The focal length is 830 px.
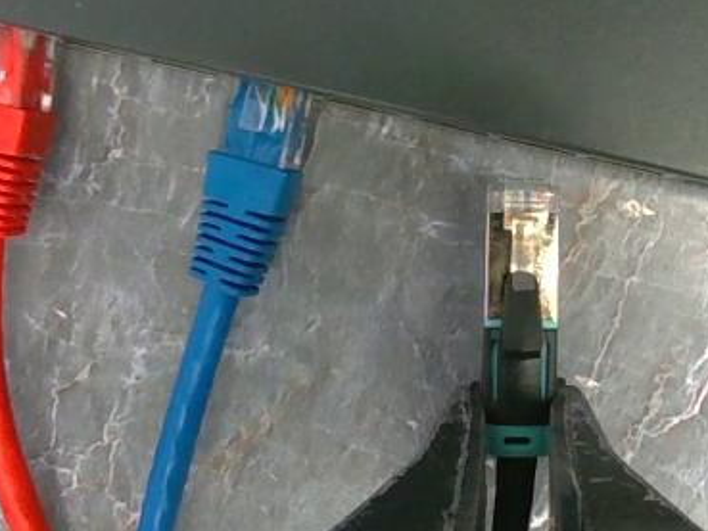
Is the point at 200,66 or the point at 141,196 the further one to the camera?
the point at 141,196

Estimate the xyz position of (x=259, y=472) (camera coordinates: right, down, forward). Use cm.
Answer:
(-1.7, 3.9, 16.0)

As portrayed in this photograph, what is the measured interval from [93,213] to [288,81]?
0.054 metres

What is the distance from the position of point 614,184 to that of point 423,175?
3.4 cm

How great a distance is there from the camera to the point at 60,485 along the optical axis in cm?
16.9

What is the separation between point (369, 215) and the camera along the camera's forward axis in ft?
0.499

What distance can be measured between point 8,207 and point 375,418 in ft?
0.231

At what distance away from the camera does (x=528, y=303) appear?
0.124 metres

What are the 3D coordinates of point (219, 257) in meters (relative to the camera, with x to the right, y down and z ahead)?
(-0.021, -0.001, 0.145)

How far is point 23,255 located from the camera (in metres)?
0.167

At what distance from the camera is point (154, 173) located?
0.525ft

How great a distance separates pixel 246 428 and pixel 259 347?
15 mm

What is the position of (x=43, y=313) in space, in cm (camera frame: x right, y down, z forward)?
(-5.5, 0.9, 16.7)

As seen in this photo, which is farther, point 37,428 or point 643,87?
point 37,428

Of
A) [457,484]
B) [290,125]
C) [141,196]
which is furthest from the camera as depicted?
[141,196]

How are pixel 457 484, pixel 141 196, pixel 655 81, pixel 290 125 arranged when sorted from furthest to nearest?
1. pixel 141 196
2. pixel 290 125
3. pixel 655 81
4. pixel 457 484

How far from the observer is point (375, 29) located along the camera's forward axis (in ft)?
0.410

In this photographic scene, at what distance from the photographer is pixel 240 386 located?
160 mm

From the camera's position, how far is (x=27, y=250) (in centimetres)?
16.6

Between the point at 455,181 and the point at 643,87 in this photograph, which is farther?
the point at 455,181

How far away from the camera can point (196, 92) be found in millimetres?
157

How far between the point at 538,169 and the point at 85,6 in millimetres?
74

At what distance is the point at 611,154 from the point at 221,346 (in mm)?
74
